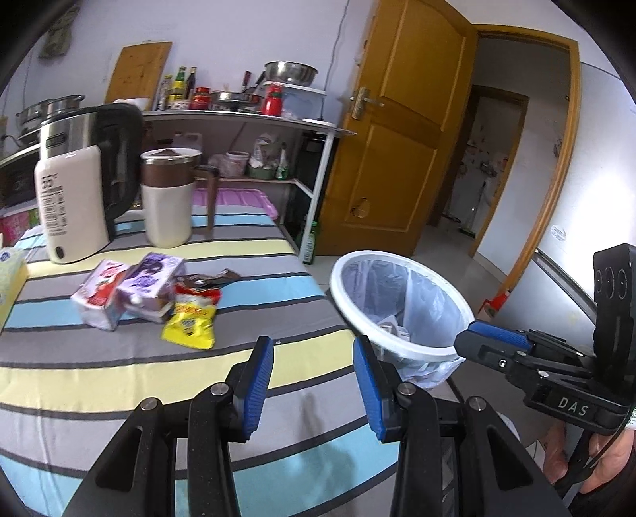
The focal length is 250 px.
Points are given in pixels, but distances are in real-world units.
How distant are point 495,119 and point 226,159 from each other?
3230 mm

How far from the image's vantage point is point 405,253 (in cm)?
170.6

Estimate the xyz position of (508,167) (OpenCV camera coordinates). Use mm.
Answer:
(1906, -1086, 1652)

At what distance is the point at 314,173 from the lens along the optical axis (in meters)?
1.158

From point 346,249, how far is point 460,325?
116.7cm

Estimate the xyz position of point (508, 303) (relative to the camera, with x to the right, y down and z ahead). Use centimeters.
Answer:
(63.7, 8.3, 61.5)

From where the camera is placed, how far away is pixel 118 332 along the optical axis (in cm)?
18.0

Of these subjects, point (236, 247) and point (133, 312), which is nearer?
point (133, 312)

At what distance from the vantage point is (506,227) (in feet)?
6.085

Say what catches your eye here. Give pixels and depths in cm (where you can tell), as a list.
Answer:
- red-and-white carton (101, 294)
- purple carton (149, 284): 19.8 cm
- yellow snack packet (191, 324): 20.3 cm
- electric kettle (80, 159)
- lidded cream mug (169, 195): 26.8 cm
- soymilk maker (72, 207)

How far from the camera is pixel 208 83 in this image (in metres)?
0.870

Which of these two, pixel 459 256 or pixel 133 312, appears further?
pixel 459 256

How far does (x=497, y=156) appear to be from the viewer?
248.3cm

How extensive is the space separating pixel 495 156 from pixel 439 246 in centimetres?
203.8

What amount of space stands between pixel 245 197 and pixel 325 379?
1.050m

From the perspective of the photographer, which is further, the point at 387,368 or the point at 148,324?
the point at 148,324

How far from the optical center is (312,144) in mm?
1226

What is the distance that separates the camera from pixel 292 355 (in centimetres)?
22.2
